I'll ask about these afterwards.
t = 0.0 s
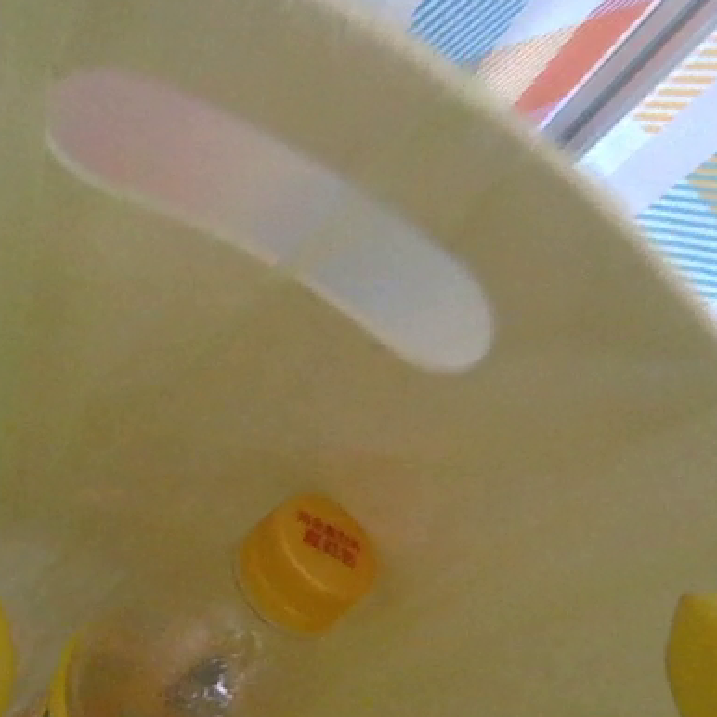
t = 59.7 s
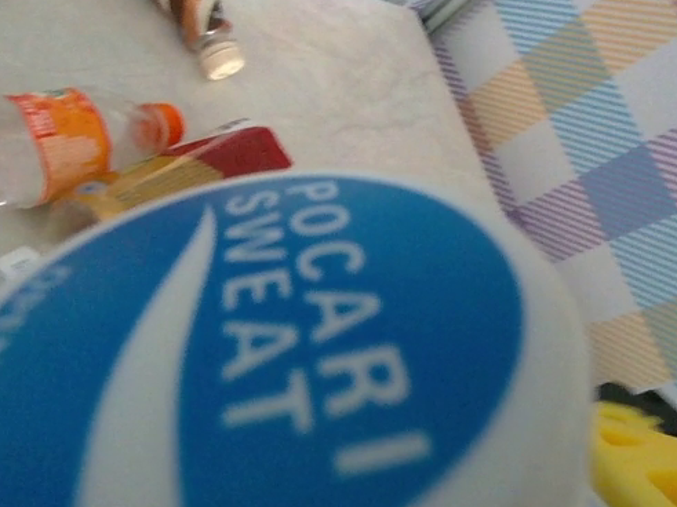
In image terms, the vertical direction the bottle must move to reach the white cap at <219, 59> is up.
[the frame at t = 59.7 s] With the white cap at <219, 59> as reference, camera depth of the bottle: closer.
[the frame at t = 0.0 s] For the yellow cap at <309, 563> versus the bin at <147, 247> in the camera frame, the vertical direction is down.
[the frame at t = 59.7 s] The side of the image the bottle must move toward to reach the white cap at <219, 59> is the right.
